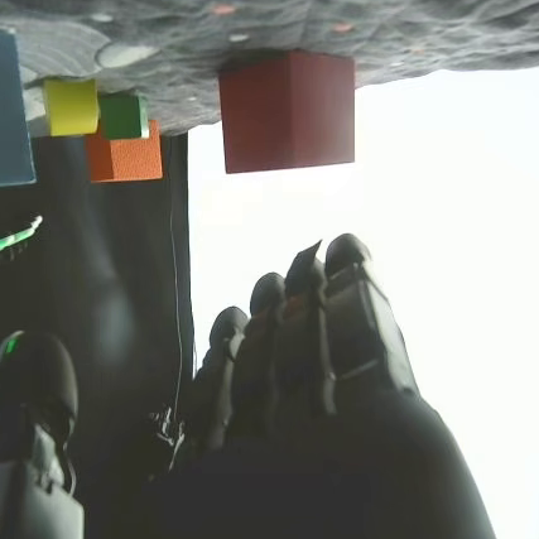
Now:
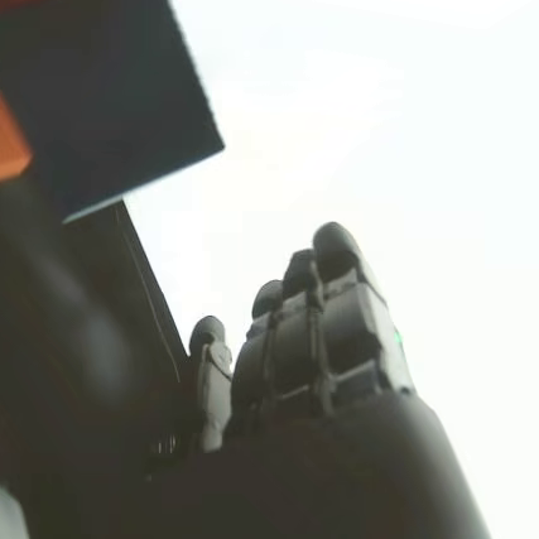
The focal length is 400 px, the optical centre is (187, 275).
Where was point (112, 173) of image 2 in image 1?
moved
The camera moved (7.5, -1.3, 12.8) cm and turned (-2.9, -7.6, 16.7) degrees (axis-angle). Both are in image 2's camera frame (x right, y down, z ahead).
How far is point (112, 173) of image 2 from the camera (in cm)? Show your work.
Same point in image 1: it moved, so can't triangulate
Depth by eye ≈ 10.7 cm
